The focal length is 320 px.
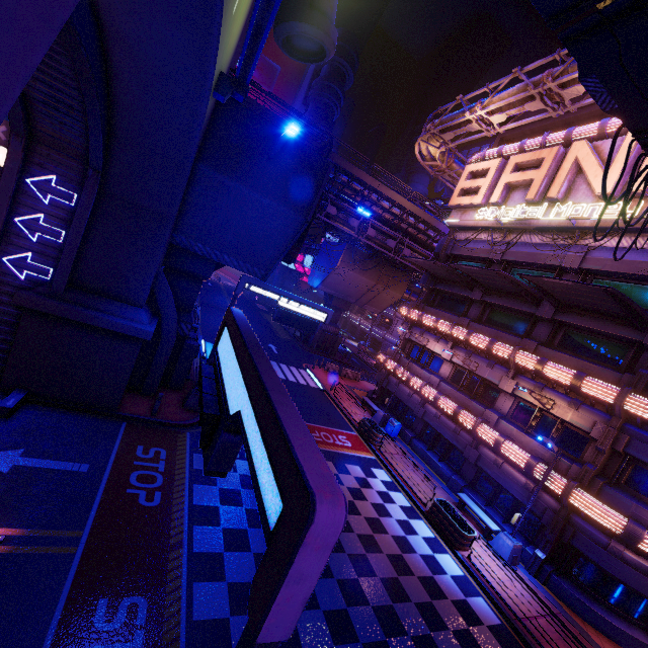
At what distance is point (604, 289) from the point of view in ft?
41.3

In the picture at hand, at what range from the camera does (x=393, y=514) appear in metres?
15.3

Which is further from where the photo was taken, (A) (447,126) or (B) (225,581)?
(A) (447,126)

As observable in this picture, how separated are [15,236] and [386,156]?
81648 millimetres

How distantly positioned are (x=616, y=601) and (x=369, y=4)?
3364 inches

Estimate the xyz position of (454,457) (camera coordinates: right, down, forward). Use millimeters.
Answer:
(8521, 8720, 21219)

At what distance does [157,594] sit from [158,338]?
33.8ft

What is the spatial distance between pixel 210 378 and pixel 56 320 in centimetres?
1044

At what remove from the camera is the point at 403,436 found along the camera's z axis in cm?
2436

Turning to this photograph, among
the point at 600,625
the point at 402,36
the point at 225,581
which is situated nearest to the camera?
the point at 225,581

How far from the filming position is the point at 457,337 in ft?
74.3

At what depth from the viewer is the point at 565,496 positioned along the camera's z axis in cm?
1436

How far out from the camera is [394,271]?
40031 mm

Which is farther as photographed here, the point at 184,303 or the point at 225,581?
the point at 184,303

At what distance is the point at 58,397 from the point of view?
502 inches

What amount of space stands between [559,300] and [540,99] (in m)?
12.6

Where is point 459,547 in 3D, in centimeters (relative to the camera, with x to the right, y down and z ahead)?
(603, 995, 1445)

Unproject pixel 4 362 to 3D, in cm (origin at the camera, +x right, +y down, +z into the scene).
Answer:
(-1194, 146, 1211)

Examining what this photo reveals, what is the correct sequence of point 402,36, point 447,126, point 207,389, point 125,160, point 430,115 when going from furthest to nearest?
1. point 402,36
2. point 430,115
3. point 447,126
4. point 125,160
5. point 207,389

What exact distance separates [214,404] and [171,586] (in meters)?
7.08

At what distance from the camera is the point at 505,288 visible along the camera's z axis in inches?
784

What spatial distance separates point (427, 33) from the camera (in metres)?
72.0

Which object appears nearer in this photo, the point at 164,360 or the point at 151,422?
the point at 151,422
